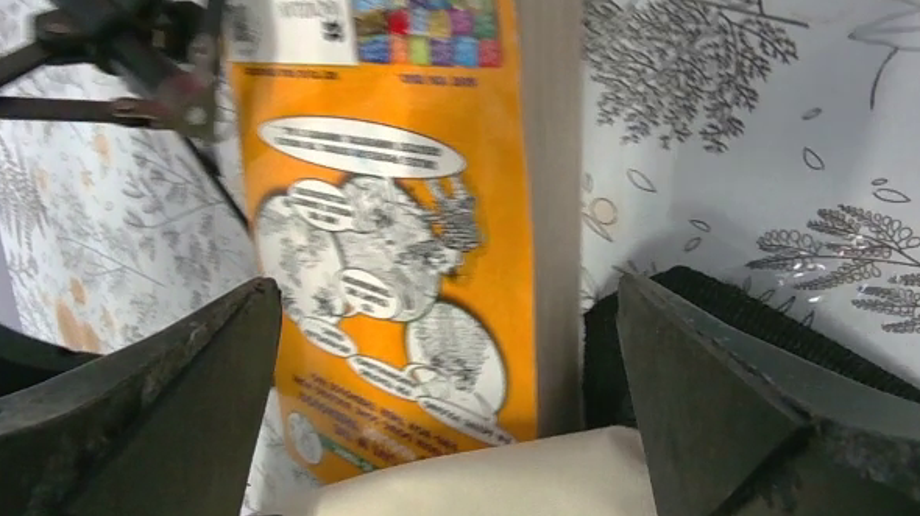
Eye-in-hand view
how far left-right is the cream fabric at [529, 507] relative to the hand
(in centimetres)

2.1 cm right.

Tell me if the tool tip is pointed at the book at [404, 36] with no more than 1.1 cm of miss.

No.

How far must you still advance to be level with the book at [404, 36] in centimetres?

Roughly 6.5 cm.

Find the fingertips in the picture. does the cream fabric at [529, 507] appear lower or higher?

Lower.

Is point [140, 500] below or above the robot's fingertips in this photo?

Below.

